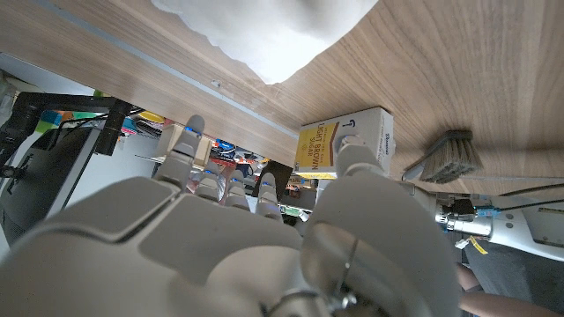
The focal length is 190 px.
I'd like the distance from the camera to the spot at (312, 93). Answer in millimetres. 298mm
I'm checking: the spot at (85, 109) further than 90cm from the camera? nope
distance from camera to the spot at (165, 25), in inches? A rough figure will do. 9in
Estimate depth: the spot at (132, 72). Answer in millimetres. 339mm
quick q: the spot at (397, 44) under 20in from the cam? yep
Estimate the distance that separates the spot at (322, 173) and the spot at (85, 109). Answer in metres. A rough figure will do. 0.64m
